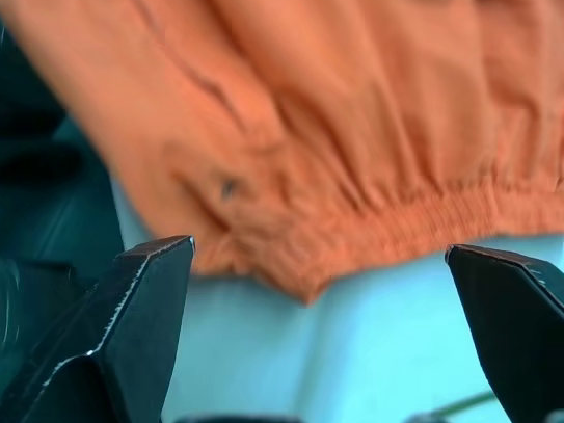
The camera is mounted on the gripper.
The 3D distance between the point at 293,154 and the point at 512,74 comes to 13.4 centimetres.
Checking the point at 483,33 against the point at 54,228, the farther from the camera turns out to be the point at 54,228.
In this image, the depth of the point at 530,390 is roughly 6.9 centimetres.
